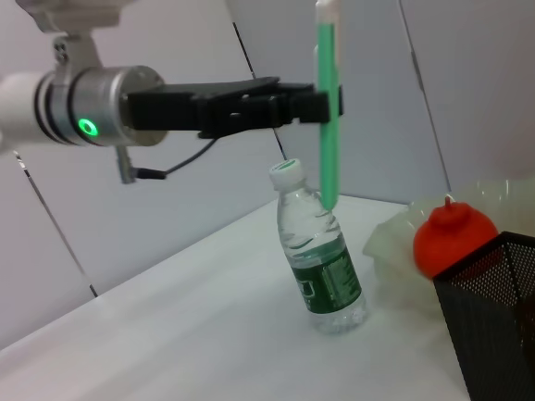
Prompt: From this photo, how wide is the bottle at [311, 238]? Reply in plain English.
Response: Roughly 5.7cm.

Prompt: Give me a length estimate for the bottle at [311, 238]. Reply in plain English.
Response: My estimate is 17.7cm.

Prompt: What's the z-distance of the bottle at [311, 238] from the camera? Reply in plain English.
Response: The camera is 52.1cm from the bottle at [311, 238].

